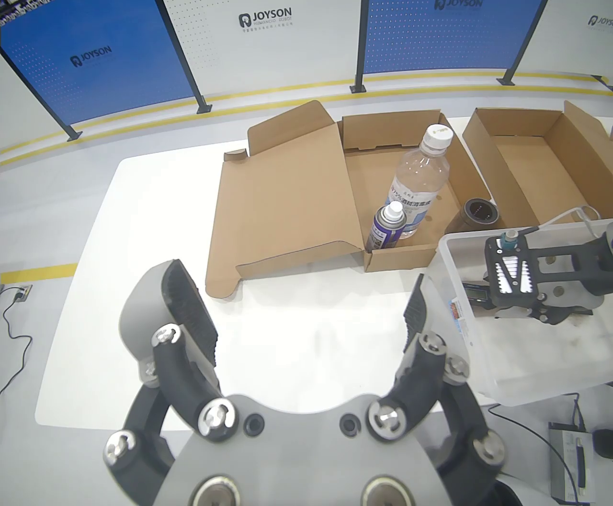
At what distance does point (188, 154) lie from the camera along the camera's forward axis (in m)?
0.57

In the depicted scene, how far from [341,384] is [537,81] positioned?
3408 mm

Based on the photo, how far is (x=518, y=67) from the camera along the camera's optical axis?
1.94m

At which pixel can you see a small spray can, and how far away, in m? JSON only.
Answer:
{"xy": [385, 230], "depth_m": 0.316}

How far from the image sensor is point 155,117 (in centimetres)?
216.8

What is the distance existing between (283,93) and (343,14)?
0.77 meters

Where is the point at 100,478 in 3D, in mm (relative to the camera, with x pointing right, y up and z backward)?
(-931, -991, -925)

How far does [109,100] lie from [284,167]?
280.0cm

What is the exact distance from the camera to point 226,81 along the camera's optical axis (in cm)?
204.1

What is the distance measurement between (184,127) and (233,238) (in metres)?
2.28

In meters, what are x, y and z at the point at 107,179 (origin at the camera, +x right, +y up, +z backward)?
(-1.635, 0.705, -1.837)

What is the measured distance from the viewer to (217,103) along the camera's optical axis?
2.19 meters

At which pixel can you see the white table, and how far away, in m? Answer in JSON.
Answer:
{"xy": [144, 201], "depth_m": 0.506}

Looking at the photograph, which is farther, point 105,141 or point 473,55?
point 105,141

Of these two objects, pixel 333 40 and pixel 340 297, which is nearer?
pixel 340 297

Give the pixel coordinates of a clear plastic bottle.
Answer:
[421, 182]

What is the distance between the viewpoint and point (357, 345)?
0.33m

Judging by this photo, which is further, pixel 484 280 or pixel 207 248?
pixel 207 248

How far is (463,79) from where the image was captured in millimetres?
2018

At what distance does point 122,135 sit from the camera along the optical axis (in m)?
2.12

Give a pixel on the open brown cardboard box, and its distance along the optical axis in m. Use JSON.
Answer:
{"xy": [397, 139], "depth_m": 0.489}
